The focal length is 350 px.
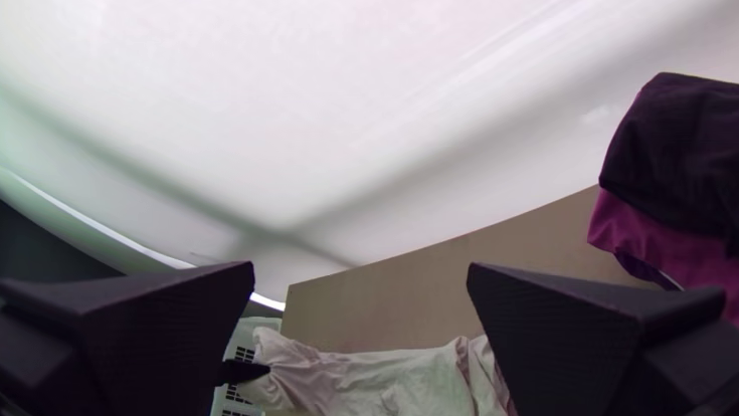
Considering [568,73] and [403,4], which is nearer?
[403,4]

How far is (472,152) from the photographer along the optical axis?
55.3 centimetres

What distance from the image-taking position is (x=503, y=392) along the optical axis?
42.1 cm

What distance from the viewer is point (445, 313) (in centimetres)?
57.5

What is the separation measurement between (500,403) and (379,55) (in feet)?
1.646

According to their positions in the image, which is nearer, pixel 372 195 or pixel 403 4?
pixel 403 4

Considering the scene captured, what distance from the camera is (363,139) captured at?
55.1 centimetres

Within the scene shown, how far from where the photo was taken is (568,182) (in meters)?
0.560

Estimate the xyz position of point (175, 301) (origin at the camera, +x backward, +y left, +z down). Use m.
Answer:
(-0.064, 0.042, 0.021)

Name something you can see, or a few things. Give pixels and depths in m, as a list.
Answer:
- t-shirt [411, 391]: 0.529 m

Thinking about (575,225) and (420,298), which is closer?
(575,225)

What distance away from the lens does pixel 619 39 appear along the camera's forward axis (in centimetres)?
33.0

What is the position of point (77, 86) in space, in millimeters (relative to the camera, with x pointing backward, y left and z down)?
(-440, 544, -214)

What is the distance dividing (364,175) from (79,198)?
92.8 cm

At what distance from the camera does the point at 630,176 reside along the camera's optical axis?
24.2cm

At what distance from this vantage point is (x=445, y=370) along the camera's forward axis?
0.502 m

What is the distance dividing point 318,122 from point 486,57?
271mm

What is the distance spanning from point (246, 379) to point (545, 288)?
60.5cm
